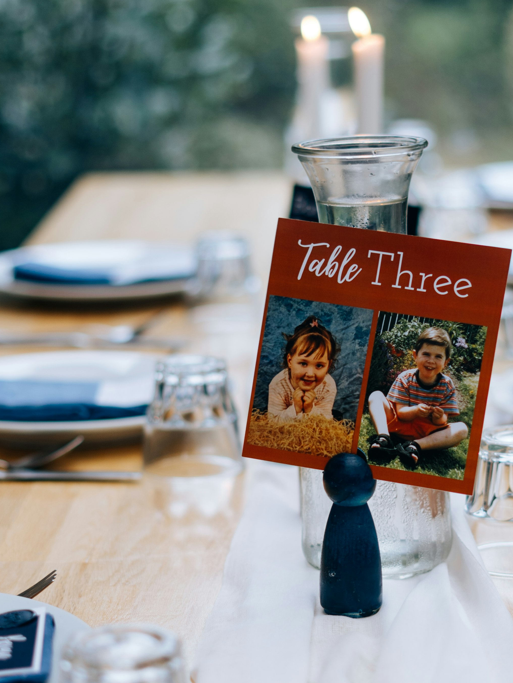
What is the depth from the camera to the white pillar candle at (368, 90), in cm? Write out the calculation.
Edges: (369, 33), (367, 133)
Real span across the line of sight ≈ 11.5 cm
Span in pixels = sqrt((369 - 367)^2 + (133 - 33)^2) = 100 px
Focal length ≈ 1390 px
Distance from the camera = focal length * real span / span in pixels = 1390 * 11.5 / 100 = 159.8 cm
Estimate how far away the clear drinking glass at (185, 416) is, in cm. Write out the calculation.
Edges: (192, 355), (192, 476)
Real span across the line of sight ≈ 11.3 cm
Span in pixels = 476 - 355 = 121 px
Distance from the camera = focal length * real span / span in pixels = 1390 * 11.3 / 121 = 129.8 cm
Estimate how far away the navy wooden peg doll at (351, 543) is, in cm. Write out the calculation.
Edges: (352, 453), (352, 618)
Real span across the line of sight ≈ 11.5 cm
Span in pixels = 618 - 453 = 165 px
Distance from the camera = focal length * real span / span in pixels = 1390 * 11.5 / 165 = 96.9 cm
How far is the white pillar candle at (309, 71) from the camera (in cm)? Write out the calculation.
Edges: (315, 15), (306, 140)
Real span across the line of sight ≈ 17.5 cm
Span in pixels = sqrt((315 - 306)^2 + (140 - 15)^2) = 125 px
Distance from the camera = focal length * real span / span in pixels = 1390 * 17.5 / 125 = 194.6 cm
